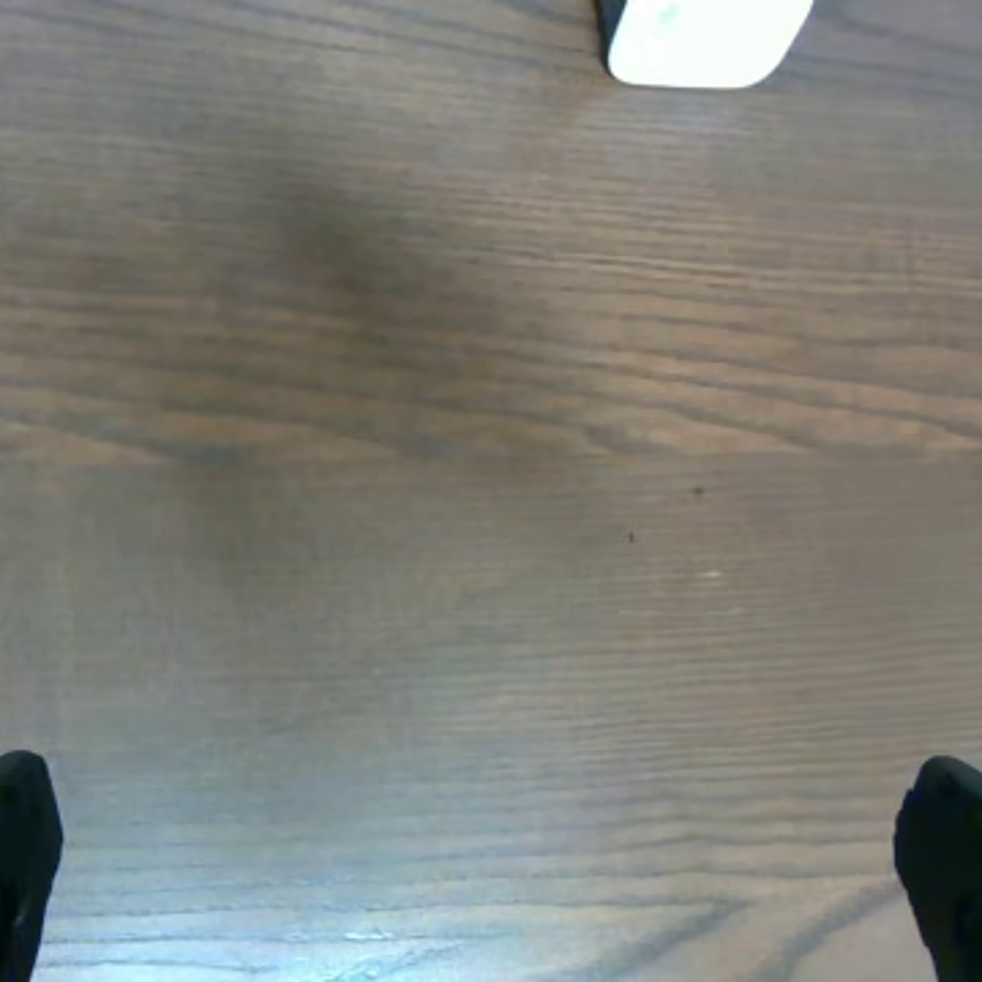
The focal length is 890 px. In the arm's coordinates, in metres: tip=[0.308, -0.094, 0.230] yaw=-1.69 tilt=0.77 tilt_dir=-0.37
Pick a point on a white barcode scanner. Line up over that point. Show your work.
White barcode scanner: pixel (650, 58)
Spot straight below the gripper: (316, 765)
Offset right in the picture ≈ 0.134 m
Offset up in the picture ≈ 0.316 m
Picture right, in the arm's axes = (cos(yaw), sin(yaw)) = (cos(-1.69), sin(-1.69)) = (-0.119, -0.993)
Picture up, in the arm's axes = (-sin(yaw), cos(yaw)) = (0.993, -0.119)
Move = offset right × picture right + offset up × picture up = 0.134 × (-0.119, -0.993) + 0.316 × (0.993, -0.119) = (0.298, -0.171) m
Target = tip + move = (0.308, -0.094) + (0.298, -0.171) = (0.606, -0.265) m
Length of the move = √(0.298² + (-0.171)²) = 0.344 m
Lined up before moving (within 0.02 m)? 0.344 ≥ 0.02, so no
